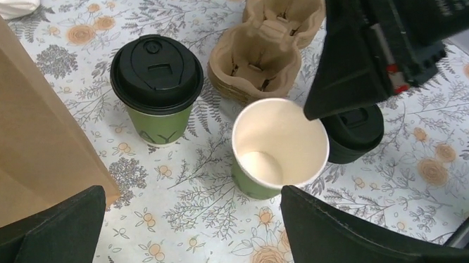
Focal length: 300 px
**If you stretched a string from the black lid located at [156, 72] straight to the takeout coffee cup located at [281, 145], how long would it be (centimetres)?**
It comes to 15.1 cm.

**I'd like the distance from the camera to the black lid located at [156, 72]. Answer in centimetres.**
It's 28.3 cm away.

**How much jaw opening does the black lid located at [156, 72] require (centimetres)?**
That'd be about 8.9 cm.

